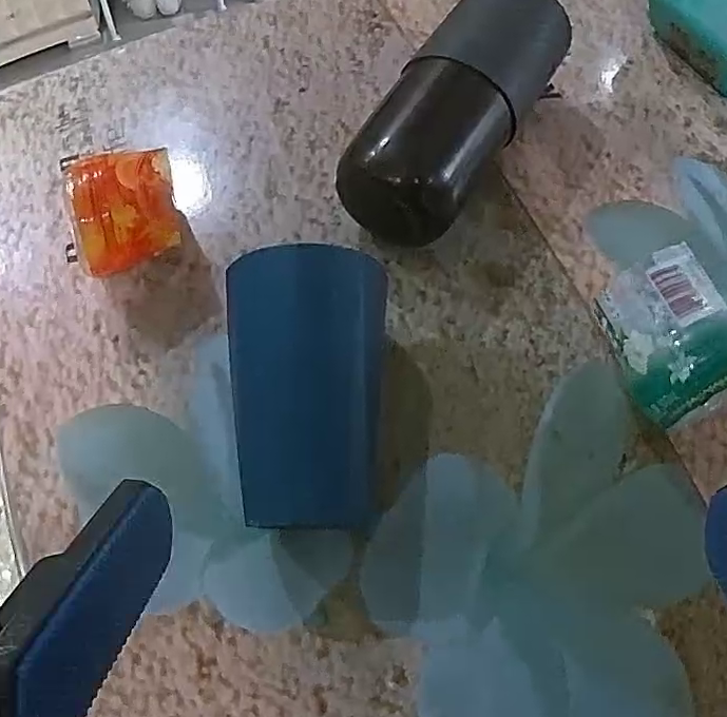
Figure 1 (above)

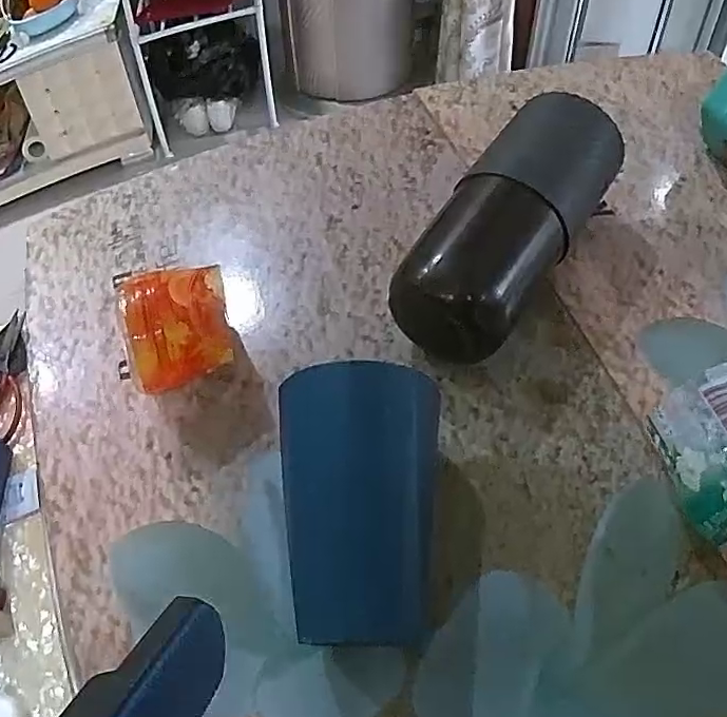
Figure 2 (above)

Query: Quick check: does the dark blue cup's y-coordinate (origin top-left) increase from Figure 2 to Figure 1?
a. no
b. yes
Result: a. no
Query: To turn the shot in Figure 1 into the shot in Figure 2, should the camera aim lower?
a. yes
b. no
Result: b. no
